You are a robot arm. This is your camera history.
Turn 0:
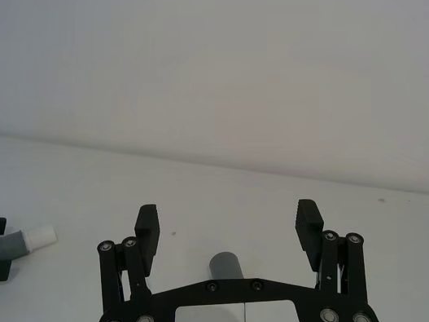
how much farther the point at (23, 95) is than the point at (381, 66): 13.9cm
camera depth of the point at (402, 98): 35.4cm
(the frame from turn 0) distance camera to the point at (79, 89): 45.3cm
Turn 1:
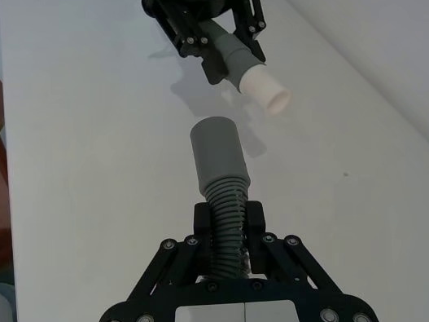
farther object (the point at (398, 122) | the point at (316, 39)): the point at (316, 39)
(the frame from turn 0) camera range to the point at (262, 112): 40.1cm
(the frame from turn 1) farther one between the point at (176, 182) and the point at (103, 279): the point at (176, 182)
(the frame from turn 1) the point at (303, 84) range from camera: 43.8cm
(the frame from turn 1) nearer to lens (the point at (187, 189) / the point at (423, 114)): the point at (187, 189)
